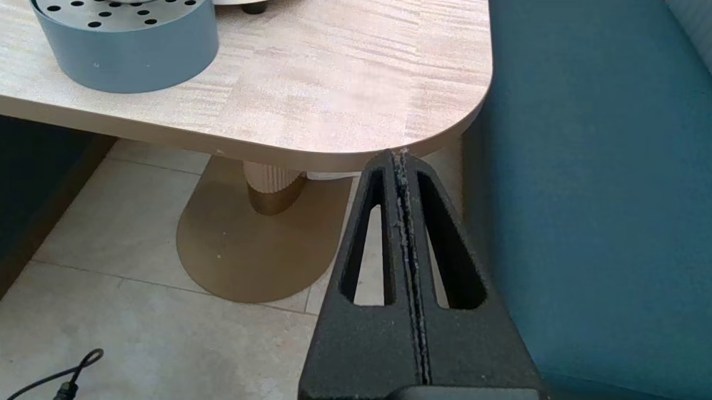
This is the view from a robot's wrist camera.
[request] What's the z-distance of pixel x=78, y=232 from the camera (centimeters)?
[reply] I'd estimate 106.0 cm.
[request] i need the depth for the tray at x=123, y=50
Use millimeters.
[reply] The tray at x=123, y=50 sits about 292 mm away.
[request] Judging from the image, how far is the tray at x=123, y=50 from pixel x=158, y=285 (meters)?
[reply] About 0.808 m.
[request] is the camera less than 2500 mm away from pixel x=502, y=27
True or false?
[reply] True
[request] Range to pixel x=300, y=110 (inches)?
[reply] Maybe 13.1 in.
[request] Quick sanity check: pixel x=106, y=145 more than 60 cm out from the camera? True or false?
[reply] True
